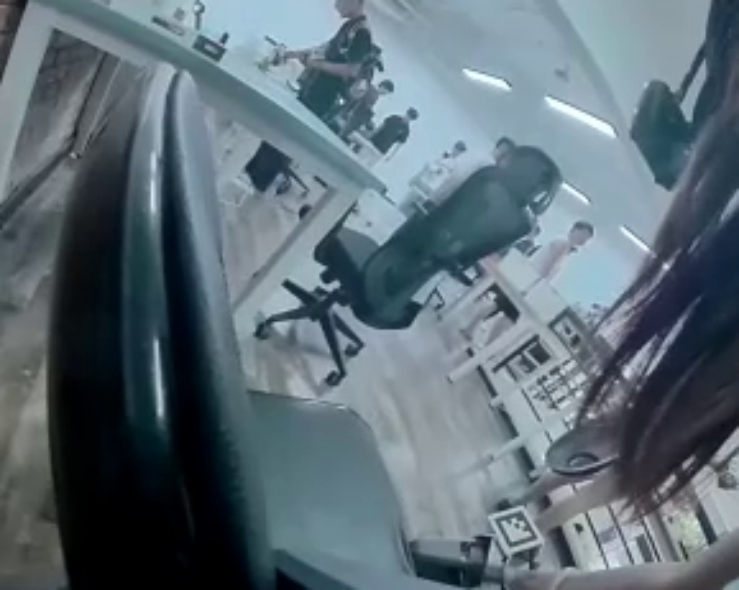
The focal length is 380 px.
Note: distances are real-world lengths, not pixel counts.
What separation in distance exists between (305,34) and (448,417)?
4.987 m

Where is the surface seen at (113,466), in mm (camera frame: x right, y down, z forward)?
(-47, 33, 58)

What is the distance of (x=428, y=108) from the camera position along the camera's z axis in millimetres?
5379

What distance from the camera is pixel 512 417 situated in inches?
132.50

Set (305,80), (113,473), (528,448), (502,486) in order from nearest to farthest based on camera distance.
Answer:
1. (113,473)
2. (502,486)
3. (305,80)
4. (528,448)

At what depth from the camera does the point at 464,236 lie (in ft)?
4.572

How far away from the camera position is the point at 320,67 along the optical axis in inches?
109.20

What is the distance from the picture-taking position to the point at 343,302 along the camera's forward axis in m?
1.695

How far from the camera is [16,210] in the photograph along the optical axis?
93.4 cm

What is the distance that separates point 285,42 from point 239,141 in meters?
2.482

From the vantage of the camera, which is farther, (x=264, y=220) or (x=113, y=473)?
(x=264, y=220)

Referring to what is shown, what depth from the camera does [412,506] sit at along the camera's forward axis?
1.471m

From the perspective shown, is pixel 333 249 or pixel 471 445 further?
pixel 471 445

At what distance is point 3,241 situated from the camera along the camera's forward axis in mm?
808

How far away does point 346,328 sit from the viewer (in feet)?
6.150

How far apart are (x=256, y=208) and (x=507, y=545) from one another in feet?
8.268

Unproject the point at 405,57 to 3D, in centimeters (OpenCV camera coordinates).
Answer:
(67.1, -320.7, 526.4)

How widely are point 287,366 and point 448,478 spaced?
40.76 inches

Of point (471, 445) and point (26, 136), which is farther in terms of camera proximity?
point (471, 445)

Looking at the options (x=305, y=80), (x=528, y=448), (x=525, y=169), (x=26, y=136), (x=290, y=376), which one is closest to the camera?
(x=26, y=136)

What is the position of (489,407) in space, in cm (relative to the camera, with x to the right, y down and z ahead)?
(102.5, 88.8, 329.1)

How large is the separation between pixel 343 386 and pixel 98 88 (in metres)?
1.749

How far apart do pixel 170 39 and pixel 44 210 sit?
0.942 meters
